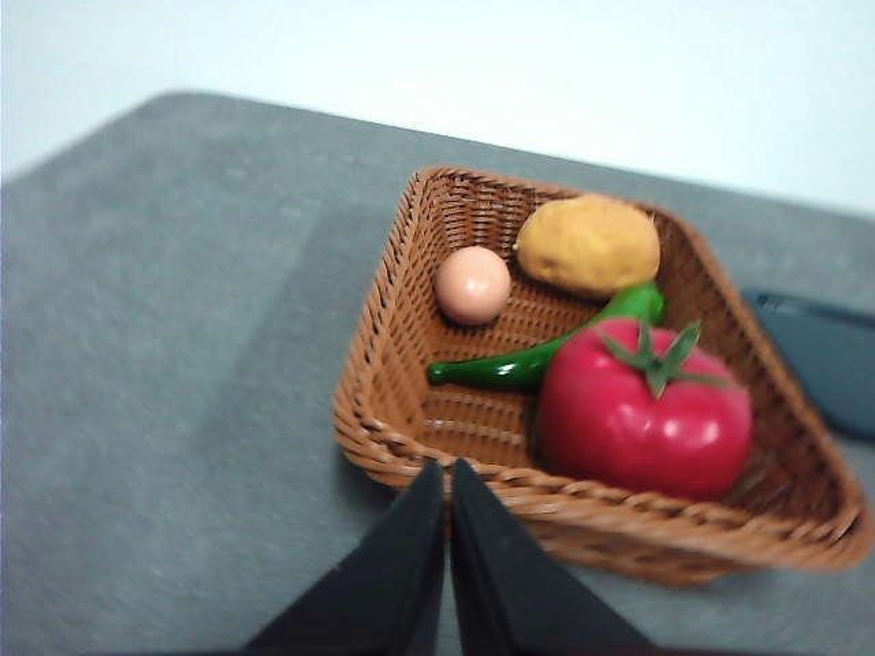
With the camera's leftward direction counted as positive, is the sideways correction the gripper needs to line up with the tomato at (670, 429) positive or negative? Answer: negative
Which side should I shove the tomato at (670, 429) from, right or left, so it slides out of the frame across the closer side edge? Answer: left
